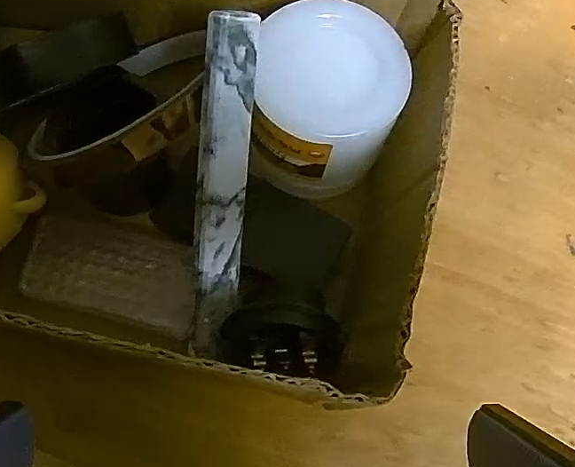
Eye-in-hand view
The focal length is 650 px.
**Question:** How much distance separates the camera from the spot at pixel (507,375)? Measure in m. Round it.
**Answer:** 0.26

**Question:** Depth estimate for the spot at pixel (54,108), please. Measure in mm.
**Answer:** 216

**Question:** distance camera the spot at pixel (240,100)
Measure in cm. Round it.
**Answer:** 20

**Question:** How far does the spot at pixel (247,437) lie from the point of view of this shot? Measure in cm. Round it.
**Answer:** 24

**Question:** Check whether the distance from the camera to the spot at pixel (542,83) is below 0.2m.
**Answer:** No.

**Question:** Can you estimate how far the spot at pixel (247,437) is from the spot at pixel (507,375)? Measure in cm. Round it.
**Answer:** 11

